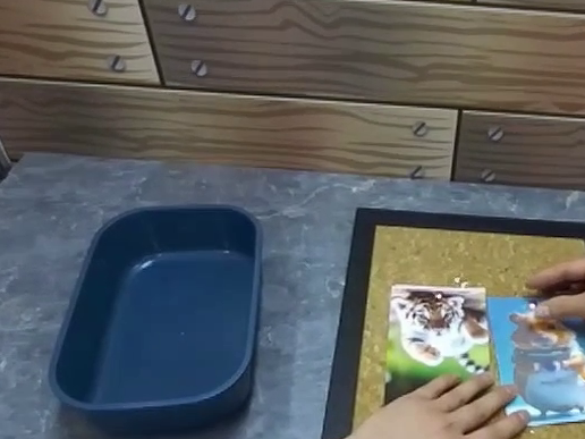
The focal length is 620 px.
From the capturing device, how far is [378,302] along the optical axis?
638 millimetres

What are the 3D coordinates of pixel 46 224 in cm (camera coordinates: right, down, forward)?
(-27.6, 1.0, 79.8)

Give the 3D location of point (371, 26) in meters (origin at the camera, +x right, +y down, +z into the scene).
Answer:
(0.089, -0.210, 0.693)

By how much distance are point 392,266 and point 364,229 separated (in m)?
0.061

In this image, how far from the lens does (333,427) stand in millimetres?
539

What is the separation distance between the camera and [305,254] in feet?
2.374

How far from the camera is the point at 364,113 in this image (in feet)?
2.524

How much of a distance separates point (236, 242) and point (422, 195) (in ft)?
0.785

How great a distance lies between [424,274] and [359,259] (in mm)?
74

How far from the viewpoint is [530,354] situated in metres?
0.575

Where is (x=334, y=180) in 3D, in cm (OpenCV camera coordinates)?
(5.7, -4.9, 81.7)

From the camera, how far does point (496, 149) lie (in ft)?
2.500

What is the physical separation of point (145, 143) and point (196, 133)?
0.233 feet

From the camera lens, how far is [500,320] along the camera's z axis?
24.02 inches

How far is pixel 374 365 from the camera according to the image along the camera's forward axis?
584 millimetres

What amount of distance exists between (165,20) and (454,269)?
0.417 m

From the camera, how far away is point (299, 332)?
25.19 inches
